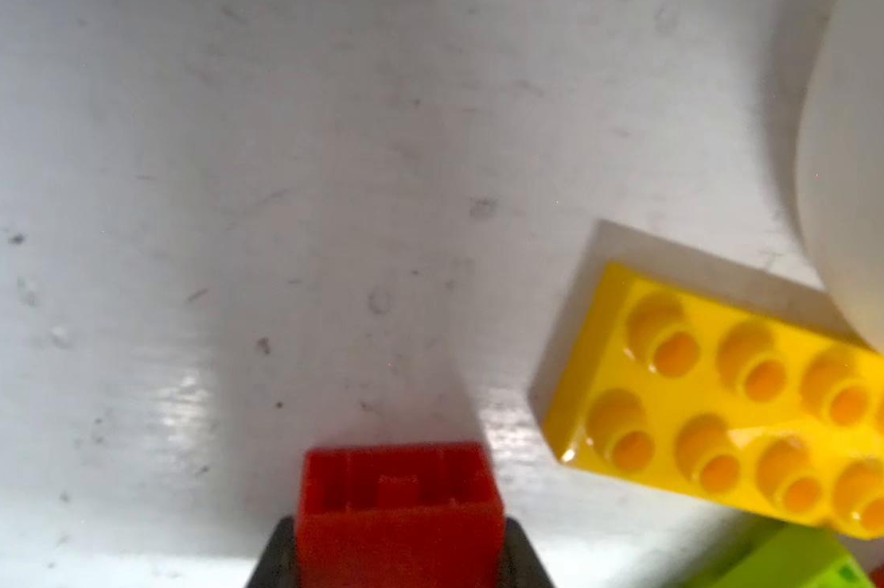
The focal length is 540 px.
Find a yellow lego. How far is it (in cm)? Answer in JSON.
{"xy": [719, 404], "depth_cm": 8.7}
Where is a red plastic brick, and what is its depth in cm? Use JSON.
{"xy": [401, 510], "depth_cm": 8.2}
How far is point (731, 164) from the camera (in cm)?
8.7
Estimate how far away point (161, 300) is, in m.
0.09
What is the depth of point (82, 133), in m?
0.08
